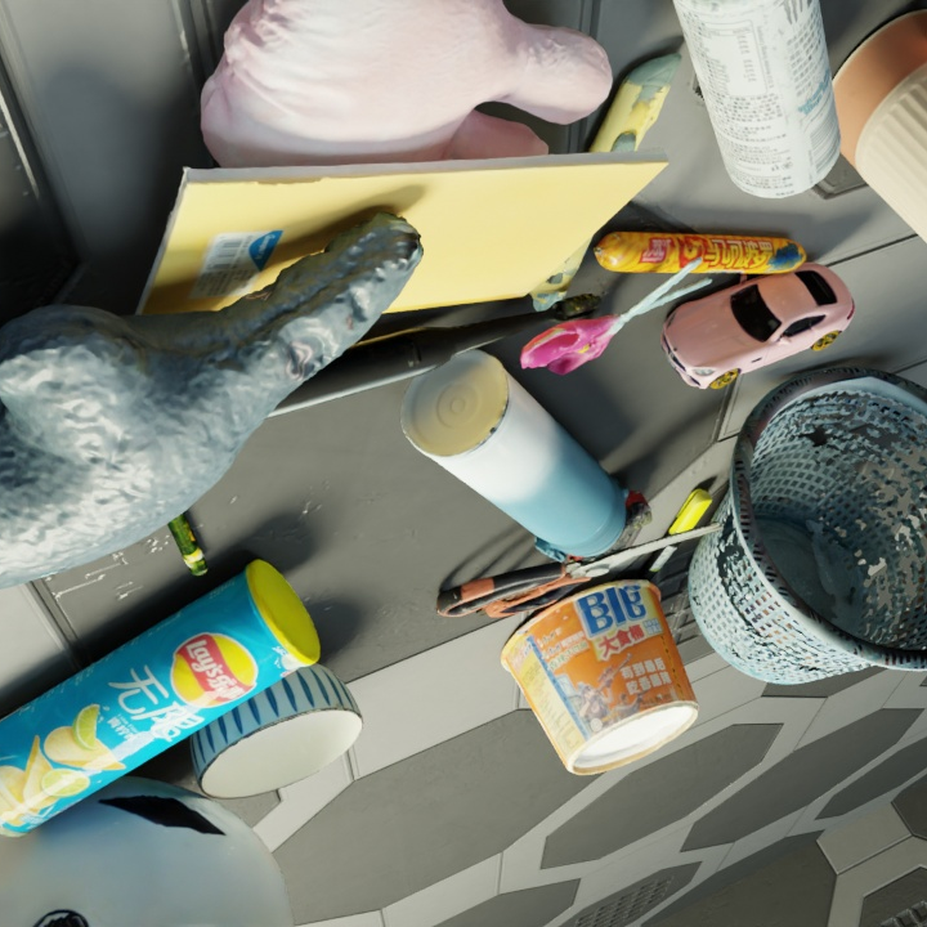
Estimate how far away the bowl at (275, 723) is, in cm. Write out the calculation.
Edge pixels: (198, 787), (351, 694)
Real size parallel to the image plane ≈ 12.3 cm
Apparent size = √((351 − 198)² + (787 − 694)²) = 179 px
Focal length ≈ 1180 px
Depth = focal length × real size ÷ apparent size = 1180 × 12.3 ÷ 179 = 81.1 cm
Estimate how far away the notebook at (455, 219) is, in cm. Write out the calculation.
Edge pixels: (169, 213), (640, 193)
Real size parallel to the image plane ≈ 20.4 cm
Apparent size = √((640 − 169)² + (213 − 193)²) = 471 px
Depth = focal length × real size ÷ apparent size = 1180 × 20.4 ÷ 471 = 51.1 cm
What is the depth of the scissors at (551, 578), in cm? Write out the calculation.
Edge pixels: (438, 596), (717, 530)
Real size parallel to the image plane ≈ 20.5 cm
Apparent size = √((717 − 438)² + (596 − 530)²) = 287 px
Depth = focal length × real size ÷ apparent size = 1180 × 20.5 ÷ 287 = 84.3 cm
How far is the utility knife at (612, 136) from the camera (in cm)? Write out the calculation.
Edge pixels: (662, 54), (535, 308)
Real size parallel to the image plane ≈ 14.1 cm
Apparent size = √((662 − 535)² + (308 − 54)²) = 284 px
Depth = focal length × real size ÷ apparent size = 1180 × 14.1 ÷ 284 = 58.6 cm
